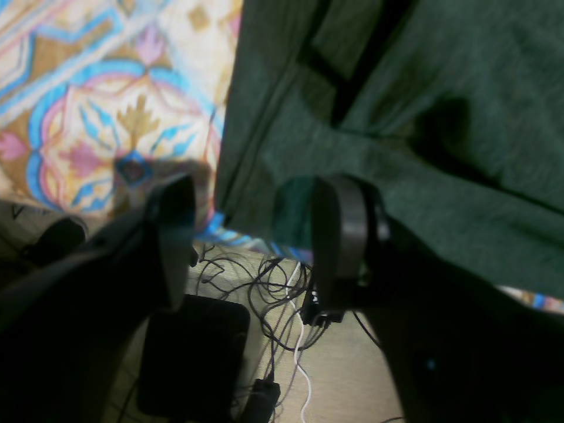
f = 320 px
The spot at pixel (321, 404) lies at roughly 44.9 in from the camera.
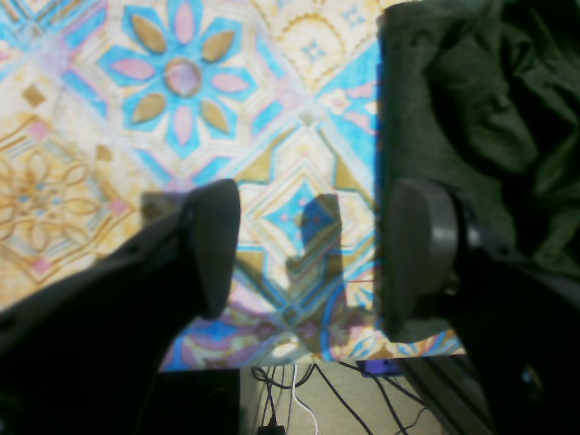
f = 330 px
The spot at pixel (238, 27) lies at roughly 6.4 in from the camera.
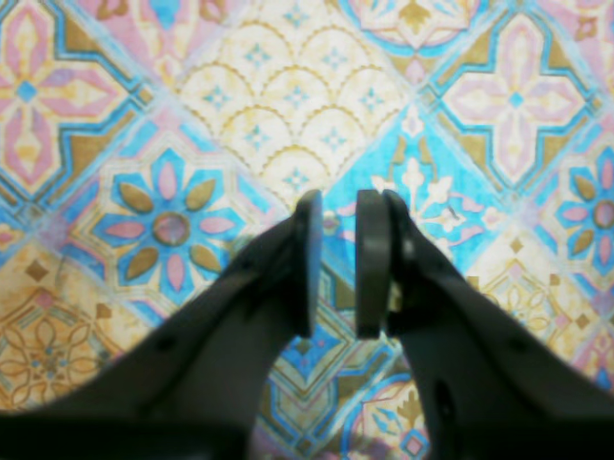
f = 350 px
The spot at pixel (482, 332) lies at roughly 2.4 in from the camera.
